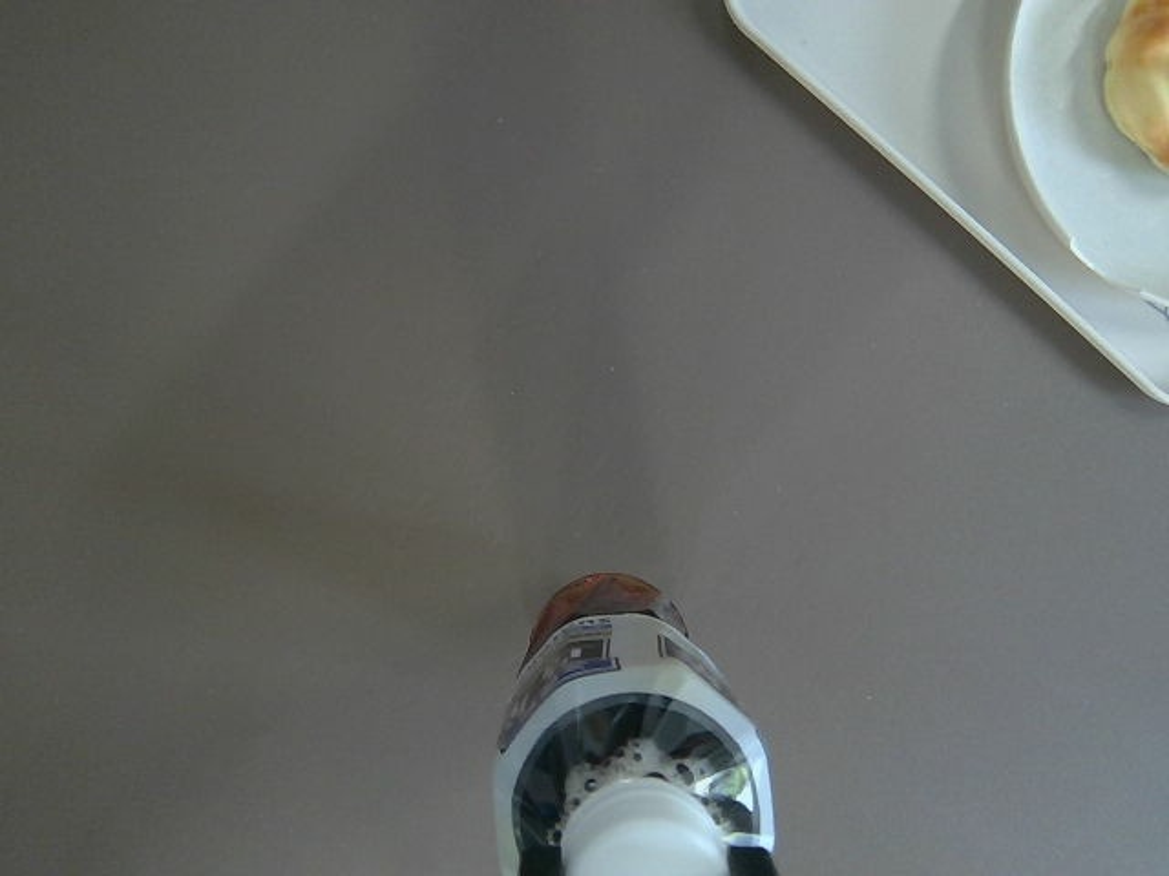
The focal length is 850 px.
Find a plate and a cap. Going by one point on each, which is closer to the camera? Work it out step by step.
Plate: at (1098, 190), depth ≈ 37.9 cm
Cap: at (640, 829), depth ≈ 17.5 cm
Comparison: 17.5 < 37.9
Closer to the camera: cap
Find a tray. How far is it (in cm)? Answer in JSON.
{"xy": [910, 72], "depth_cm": 37.7}
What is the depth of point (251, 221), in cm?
36.5
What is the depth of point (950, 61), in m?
0.378
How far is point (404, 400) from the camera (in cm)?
36.8
